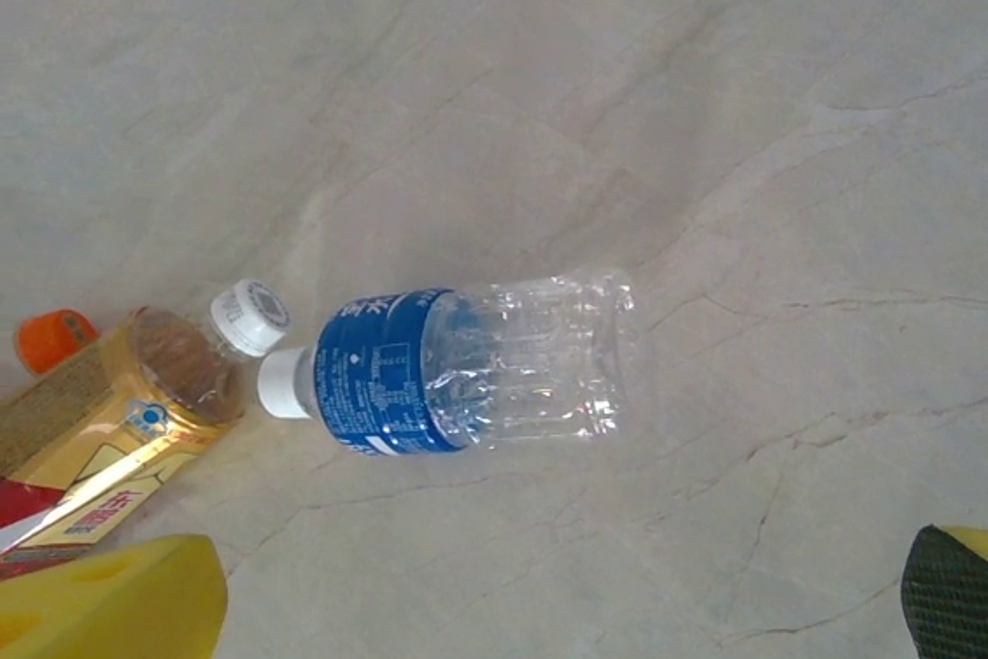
Q1. Does the orange cap appear on the left or right relative to the tool tip?
A1. left

Q2. The blue-labelled bottle closer than 400 millimetres to the fingertips? (Y/N)
A2. Y.

Q3. If the gripper moves 100 millimetres in the direction it points, is it still short of the orange cap, or not? (Y/N)
A3. Y.

